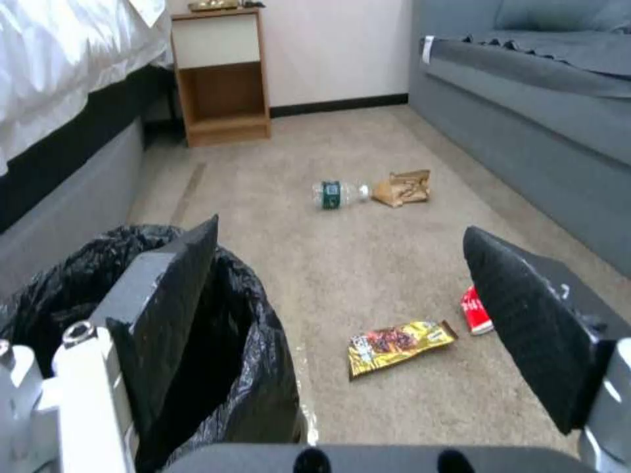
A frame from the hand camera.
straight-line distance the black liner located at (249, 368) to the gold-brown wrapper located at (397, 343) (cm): 43.2
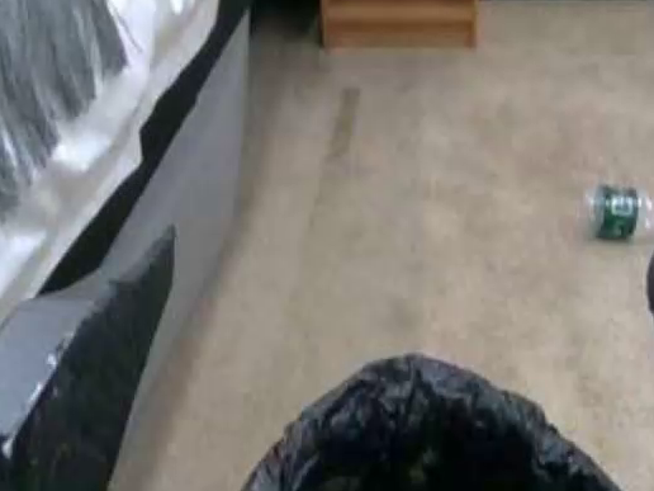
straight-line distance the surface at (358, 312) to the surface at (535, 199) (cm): 38.8
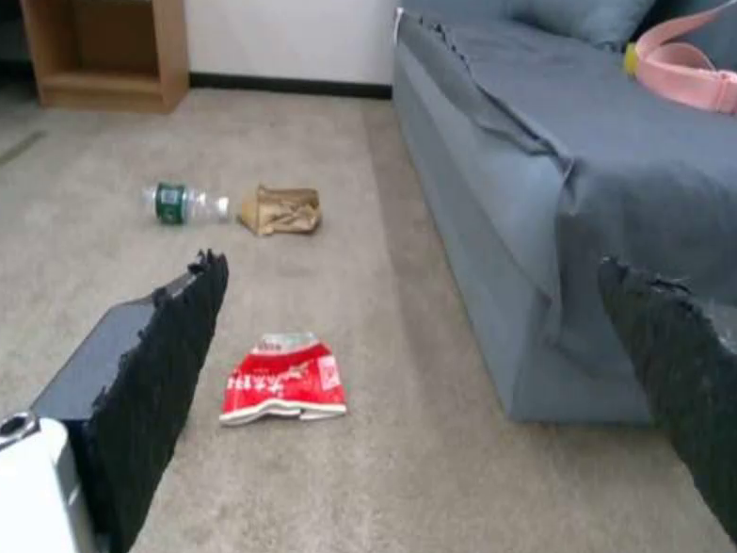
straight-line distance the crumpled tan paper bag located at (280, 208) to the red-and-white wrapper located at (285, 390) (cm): 43.6
